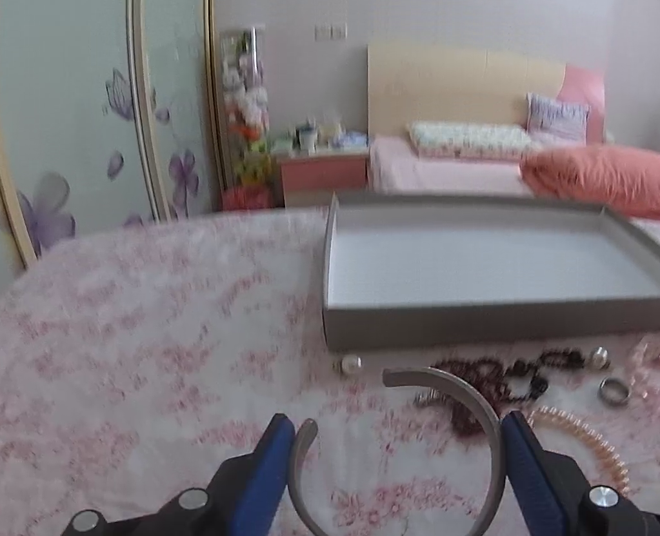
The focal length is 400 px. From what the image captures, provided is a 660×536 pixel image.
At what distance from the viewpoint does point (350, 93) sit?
210.7cm

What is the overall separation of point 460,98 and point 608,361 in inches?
84.44

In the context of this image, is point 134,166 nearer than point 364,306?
No

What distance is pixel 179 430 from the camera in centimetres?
19.9

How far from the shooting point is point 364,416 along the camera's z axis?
19.9 cm

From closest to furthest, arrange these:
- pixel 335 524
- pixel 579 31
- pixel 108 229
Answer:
pixel 335 524, pixel 108 229, pixel 579 31

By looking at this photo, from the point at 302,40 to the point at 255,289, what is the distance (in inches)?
82.47

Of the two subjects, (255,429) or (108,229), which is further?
(108,229)

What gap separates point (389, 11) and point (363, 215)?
6.666 feet

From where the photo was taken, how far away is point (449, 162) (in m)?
1.700

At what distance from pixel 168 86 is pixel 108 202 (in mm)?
679

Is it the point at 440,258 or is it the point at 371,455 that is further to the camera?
the point at 440,258

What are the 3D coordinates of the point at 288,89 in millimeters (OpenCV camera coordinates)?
(-266, -1020, 2102)

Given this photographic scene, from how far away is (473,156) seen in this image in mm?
1732

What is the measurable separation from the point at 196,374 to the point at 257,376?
0.043 meters

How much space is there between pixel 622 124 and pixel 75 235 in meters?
3.006

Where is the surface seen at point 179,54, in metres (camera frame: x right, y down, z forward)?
(-0.751, -1.026, 1.603)

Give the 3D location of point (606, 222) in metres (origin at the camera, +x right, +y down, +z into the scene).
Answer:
(0.317, -0.065, 0.380)

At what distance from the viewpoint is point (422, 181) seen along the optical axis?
149.9cm

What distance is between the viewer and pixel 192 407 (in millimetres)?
214

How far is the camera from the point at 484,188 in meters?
1.423

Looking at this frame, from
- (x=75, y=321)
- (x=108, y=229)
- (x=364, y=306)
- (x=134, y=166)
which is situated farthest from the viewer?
(x=134, y=166)

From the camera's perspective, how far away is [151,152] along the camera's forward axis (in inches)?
55.94
